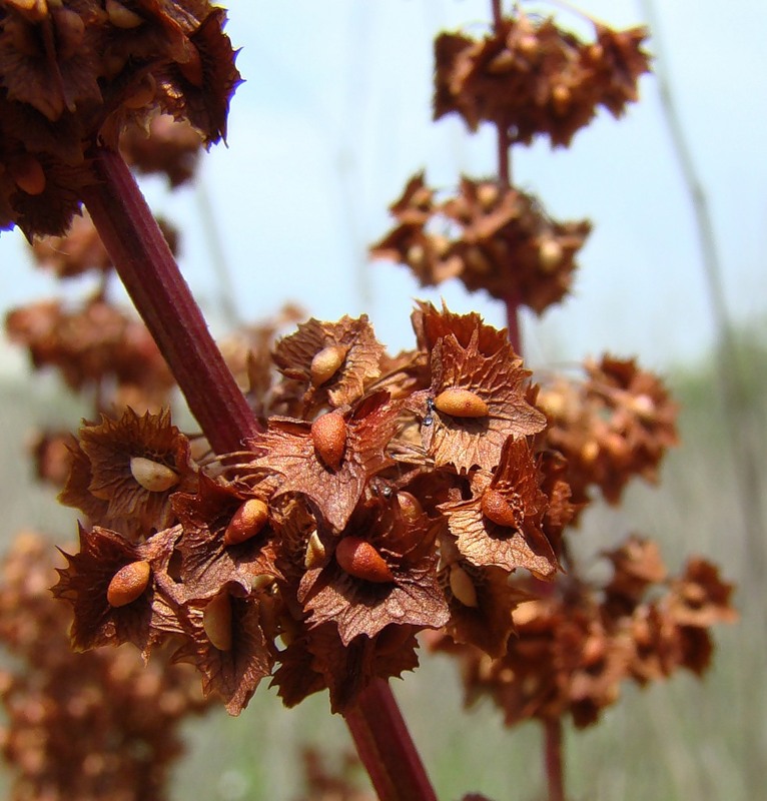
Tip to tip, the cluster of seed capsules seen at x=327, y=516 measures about 0.02 metres.
